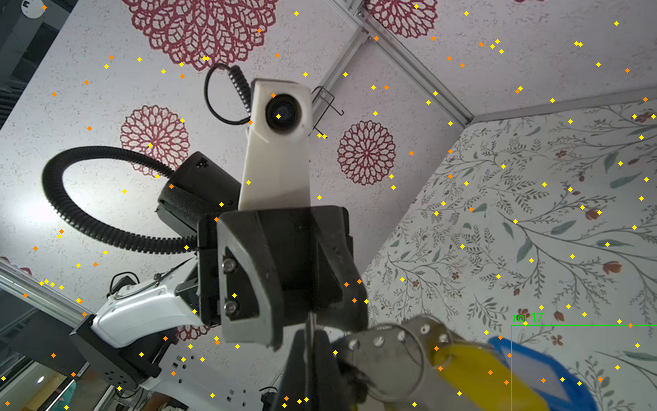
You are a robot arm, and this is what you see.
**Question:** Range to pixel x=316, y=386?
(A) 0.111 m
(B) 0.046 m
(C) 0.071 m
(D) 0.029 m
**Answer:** C

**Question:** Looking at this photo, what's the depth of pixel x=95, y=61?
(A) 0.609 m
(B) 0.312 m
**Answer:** A

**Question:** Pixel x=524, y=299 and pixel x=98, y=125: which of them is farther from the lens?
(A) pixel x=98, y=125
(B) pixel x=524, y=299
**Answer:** A

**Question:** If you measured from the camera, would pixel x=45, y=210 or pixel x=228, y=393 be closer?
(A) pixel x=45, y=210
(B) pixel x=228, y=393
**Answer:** B

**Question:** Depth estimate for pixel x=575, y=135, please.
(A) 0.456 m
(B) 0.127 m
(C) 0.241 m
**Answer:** A

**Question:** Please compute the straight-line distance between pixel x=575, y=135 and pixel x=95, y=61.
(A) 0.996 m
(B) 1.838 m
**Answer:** A

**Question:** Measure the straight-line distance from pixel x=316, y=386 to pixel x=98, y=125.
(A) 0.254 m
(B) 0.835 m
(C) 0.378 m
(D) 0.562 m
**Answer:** B

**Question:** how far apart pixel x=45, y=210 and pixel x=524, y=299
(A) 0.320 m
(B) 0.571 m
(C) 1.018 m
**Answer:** C

